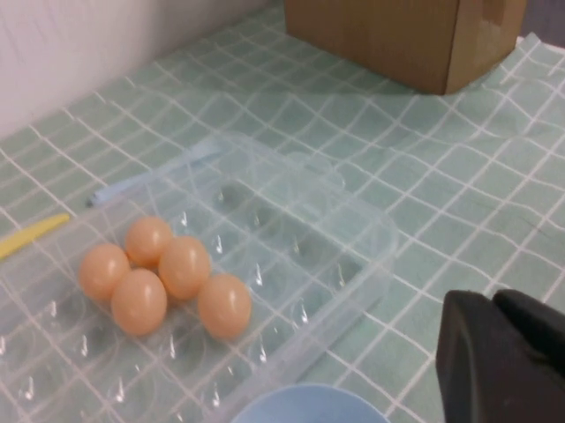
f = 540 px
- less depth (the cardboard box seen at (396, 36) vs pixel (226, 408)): pixel (226, 408)
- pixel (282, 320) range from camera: 44.0 centimeters
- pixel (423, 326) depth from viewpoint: 42.5 centimeters
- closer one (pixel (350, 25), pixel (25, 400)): pixel (25, 400)
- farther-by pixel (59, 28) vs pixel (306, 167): 9.5 centimeters
